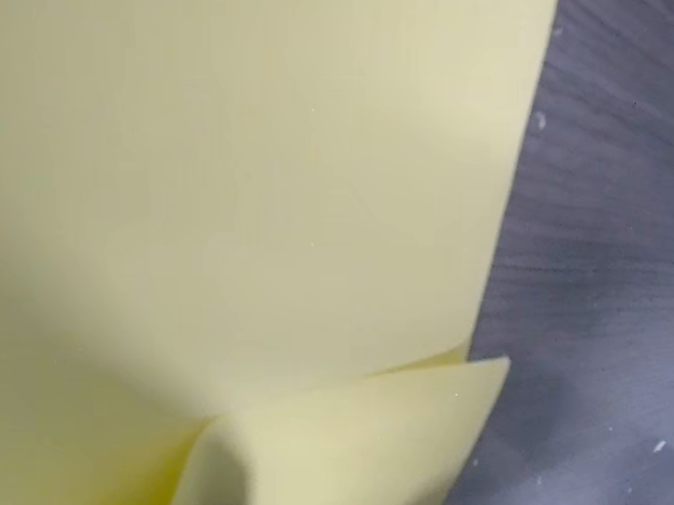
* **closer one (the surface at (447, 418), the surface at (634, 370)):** the surface at (447, 418)
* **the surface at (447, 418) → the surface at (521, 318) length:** 2.8 cm
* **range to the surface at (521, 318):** 14.5 cm
